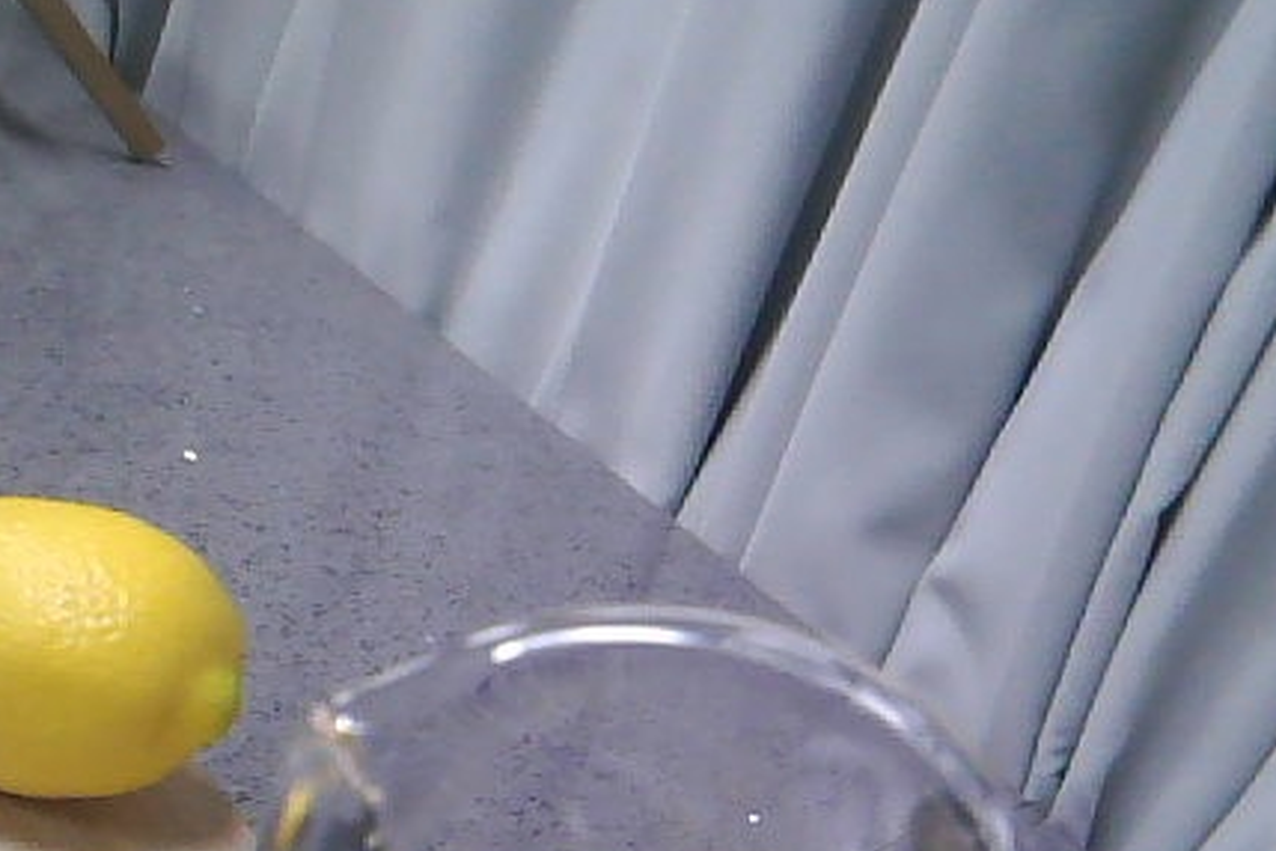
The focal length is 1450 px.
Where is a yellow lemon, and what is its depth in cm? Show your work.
Location: (52, 644)
Opposite edges: (52, 501), (52, 795)
Size in the image = 795 − 501 = 294 px
True size ≈ 6.5 cm
Depth = focal length × true size ÷ size in the image = 1450 × 6.5 ÷ 294 = 32.1 cm
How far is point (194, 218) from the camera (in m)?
0.77
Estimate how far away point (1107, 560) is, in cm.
54.2
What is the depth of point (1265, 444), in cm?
49.8
